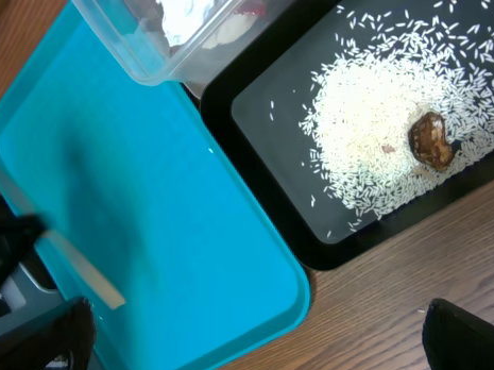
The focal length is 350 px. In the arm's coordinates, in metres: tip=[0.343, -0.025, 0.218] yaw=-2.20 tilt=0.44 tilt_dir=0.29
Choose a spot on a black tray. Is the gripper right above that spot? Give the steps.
Black tray: at (250, 147)
Going straight down, the gripper lands at: (348, 190)
Offset right in the picture ~ -0.092 m
Offset up in the picture ~ 0.036 m
Picture right, in the arm's axes = (cos(yaw), sin(yaw)) = (cos(-2.20), sin(-2.20)) = (-0.589, -0.808)
Picture up, in the arm's axes = (-sin(yaw), cos(yaw)) = (0.808, -0.589)
Move = offset right * picture right + offset up * picture up = -0.092 * (-0.589, -0.808) + 0.036 * (0.808, -0.589) = (0.083, 0.053) m
Goal = tip + move = (0.343, -0.025) + (0.083, 0.053) = (0.426, 0.028) m
Length of the move = sqrt(0.083**2 + 0.053**2) = 0.098 m
Lined up (within 0.02 m)? 0.098 >= 0.02, so no
